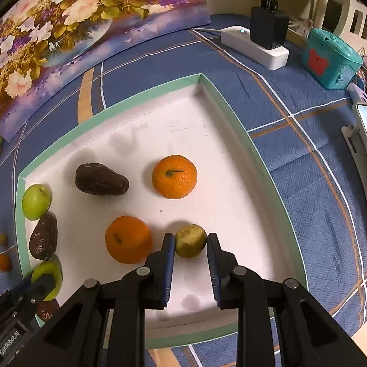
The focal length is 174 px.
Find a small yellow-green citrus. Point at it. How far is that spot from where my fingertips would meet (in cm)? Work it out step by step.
Where the fingertips would meet: pixel (189, 241), depth: about 12.9 cm
Small yellow-green citrus: pixel (191, 241), depth: about 12.0 cm
Ahead = object depth - fingertip depth = 12.0 - 12.9 = -0.9 cm
Right of the fingertips: about 0.1 cm
Down from the fingertips: about -0.2 cm
Straight-line distance = sqrt(ahead^2 + right^2 + down^2) = sqrt((-0.9)^2 + 0.1^2 + (-0.2)^2) = 0.9 cm
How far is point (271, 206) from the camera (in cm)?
12.6
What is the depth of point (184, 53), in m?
0.21
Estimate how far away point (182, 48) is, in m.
0.22
